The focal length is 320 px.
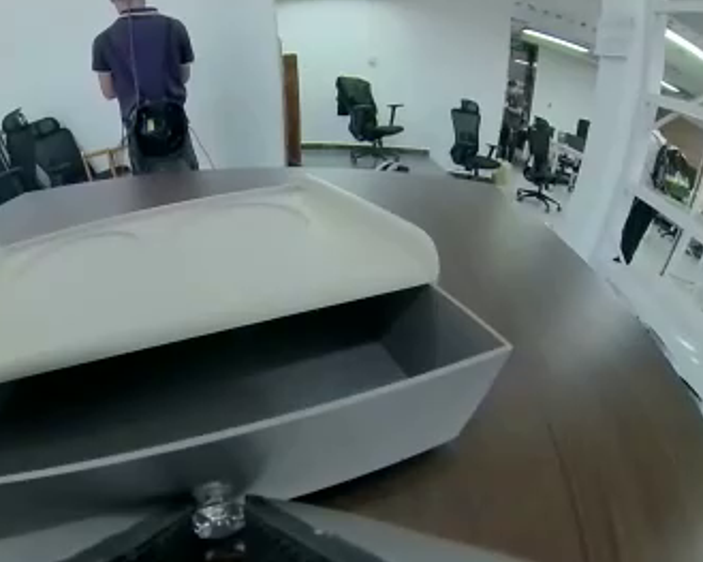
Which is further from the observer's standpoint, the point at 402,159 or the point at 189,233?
the point at 402,159

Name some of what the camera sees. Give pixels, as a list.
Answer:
- person (146, 73)
- small clear knob (216, 507)

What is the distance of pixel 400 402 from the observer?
113 millimetres

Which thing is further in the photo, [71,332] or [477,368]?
[477,368]

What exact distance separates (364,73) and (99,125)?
353.8 centimetres

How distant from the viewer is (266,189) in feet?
0.784

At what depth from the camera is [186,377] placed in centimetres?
13.3

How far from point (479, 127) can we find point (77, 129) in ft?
16.421

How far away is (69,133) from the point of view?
2.043 metres

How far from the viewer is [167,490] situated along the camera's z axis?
0.248 ft

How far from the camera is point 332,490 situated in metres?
0.123

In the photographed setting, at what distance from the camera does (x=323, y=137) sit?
15.613 feet

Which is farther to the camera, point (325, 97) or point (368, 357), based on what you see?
point (325, 97)

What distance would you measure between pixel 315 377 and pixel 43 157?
3025 mm

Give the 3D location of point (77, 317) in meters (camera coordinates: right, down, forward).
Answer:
(-0.107, 0.011, 0.097)

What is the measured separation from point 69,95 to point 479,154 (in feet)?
16.277

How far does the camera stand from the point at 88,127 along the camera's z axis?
2089mm

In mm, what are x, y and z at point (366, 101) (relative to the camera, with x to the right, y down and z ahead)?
(312, -2336, 4288)
